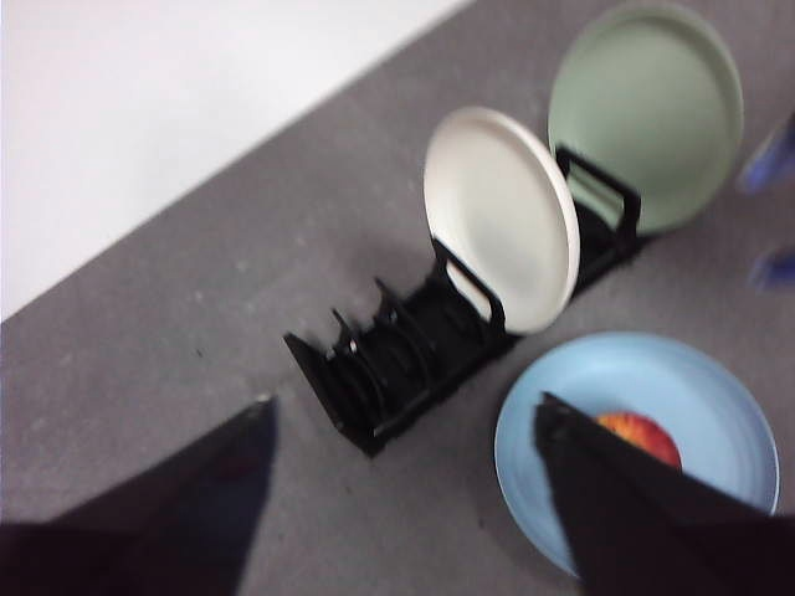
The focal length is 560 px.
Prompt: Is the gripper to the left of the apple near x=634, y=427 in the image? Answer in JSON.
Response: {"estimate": true}

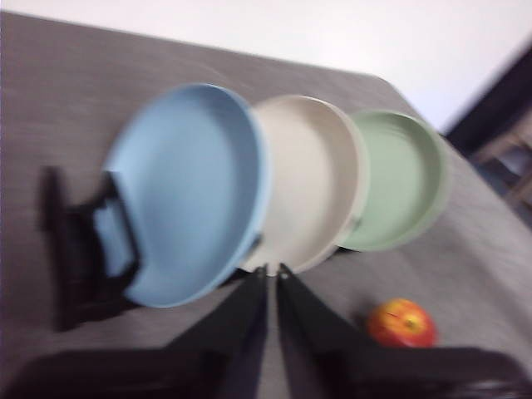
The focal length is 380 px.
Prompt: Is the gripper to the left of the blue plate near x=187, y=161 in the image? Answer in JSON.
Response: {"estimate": false}

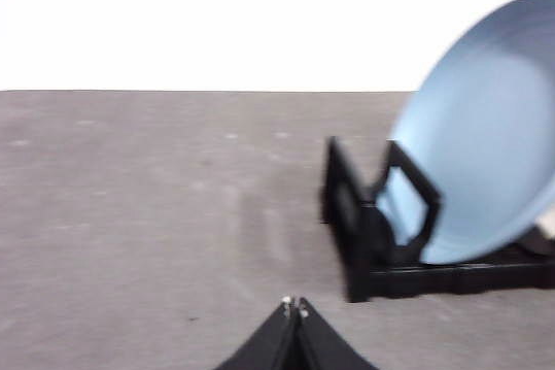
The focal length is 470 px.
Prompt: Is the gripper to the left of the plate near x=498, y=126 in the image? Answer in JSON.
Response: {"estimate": true}

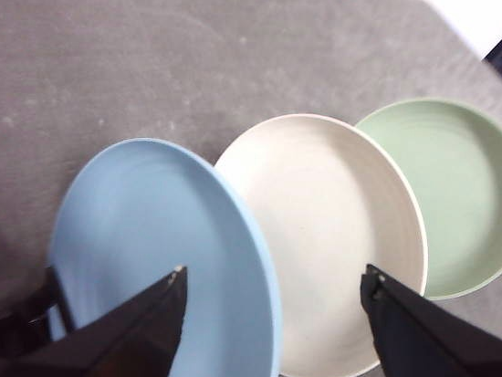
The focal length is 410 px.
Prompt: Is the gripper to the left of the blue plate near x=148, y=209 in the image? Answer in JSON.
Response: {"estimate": false}

